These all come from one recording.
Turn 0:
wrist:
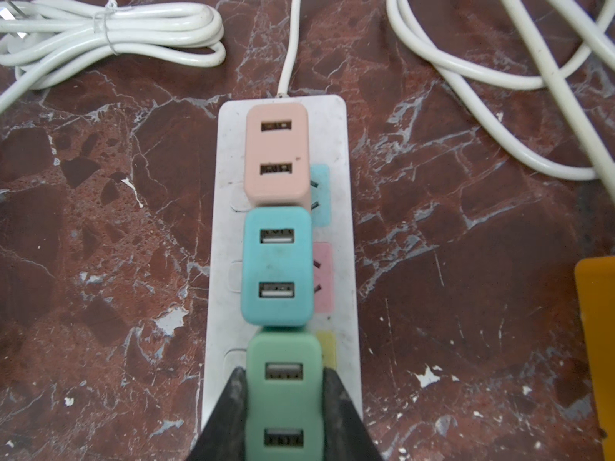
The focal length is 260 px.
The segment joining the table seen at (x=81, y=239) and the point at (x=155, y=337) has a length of 8.7 cm.
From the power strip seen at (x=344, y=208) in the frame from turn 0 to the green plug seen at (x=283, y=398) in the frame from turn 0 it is 9.2 cm.
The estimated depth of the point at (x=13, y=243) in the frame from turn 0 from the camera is 16.8 cm.
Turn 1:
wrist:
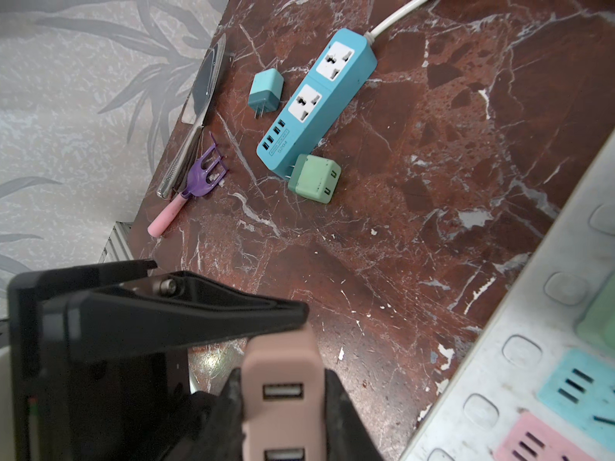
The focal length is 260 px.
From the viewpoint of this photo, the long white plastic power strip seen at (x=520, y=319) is 17.2 cm away.
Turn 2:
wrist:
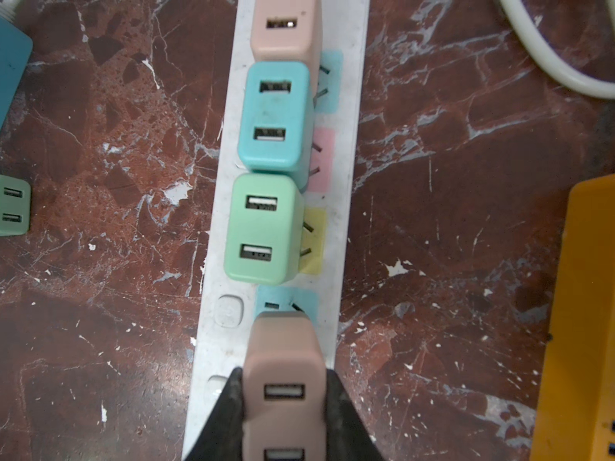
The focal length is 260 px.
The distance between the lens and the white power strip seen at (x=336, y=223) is 14.3 cm.
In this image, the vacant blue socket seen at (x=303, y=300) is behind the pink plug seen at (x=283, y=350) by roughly 6.0 cm.
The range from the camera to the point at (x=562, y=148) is 17.0 cm.
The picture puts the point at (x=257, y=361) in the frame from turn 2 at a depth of 7.8 cm.
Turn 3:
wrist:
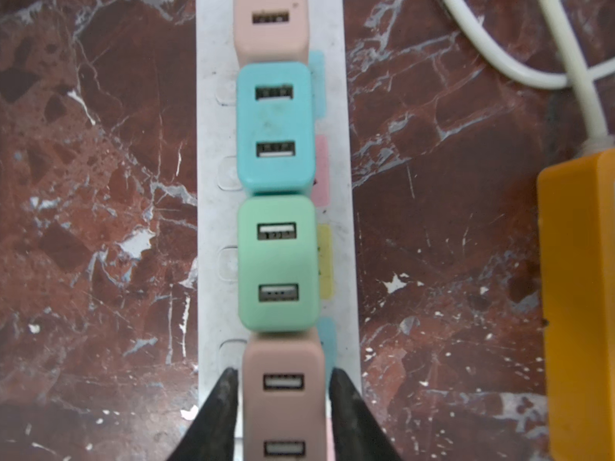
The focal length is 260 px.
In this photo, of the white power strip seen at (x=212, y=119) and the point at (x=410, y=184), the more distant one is the point at (x=410, y=184).
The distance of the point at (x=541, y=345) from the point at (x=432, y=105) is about 14.7 cm.
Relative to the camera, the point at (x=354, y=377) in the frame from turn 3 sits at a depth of 12.7 cm.
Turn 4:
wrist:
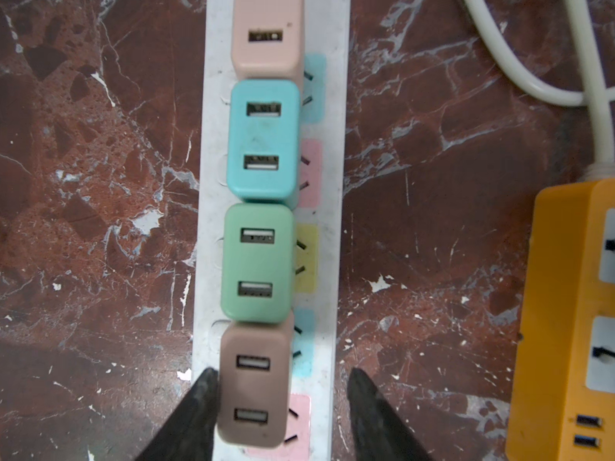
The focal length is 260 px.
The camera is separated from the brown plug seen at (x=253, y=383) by 9.2 cm.
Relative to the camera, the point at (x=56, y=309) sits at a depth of 16.3 cm.
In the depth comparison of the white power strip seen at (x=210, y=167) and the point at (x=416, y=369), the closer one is the white power strip seen at (x=210, y=167).
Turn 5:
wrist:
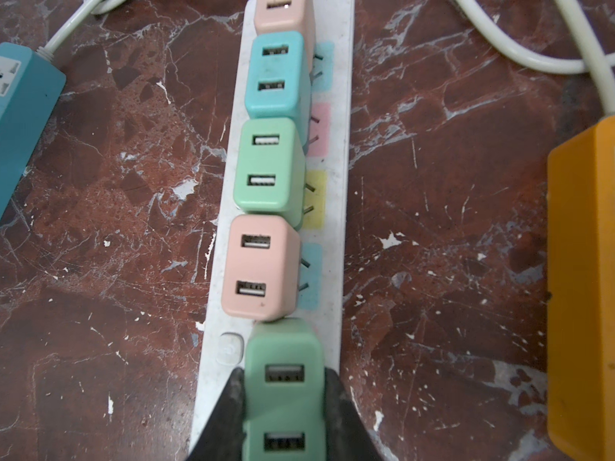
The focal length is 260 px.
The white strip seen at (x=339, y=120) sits 16.3 cm from the camera.
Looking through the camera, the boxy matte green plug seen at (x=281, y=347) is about 8.2 cm away.
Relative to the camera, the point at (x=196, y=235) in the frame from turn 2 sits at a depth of 17.8 cm.
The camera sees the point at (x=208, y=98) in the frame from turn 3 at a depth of 13.3 cm.
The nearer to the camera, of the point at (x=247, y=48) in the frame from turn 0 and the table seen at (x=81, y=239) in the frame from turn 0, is the table seen at (x=81, y=239) in the frame from turn 0.
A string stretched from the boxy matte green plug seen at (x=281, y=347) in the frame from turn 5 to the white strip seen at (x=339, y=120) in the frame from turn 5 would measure 13.0 cm.
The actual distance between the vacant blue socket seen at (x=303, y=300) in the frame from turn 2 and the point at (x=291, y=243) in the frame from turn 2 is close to 5.2 cm.
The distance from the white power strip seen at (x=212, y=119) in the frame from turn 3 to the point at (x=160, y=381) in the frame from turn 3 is 14.3 cm.
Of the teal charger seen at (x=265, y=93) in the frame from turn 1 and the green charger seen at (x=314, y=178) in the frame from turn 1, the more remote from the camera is the teal charger.
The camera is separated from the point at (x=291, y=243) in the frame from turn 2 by 9.9 cm.
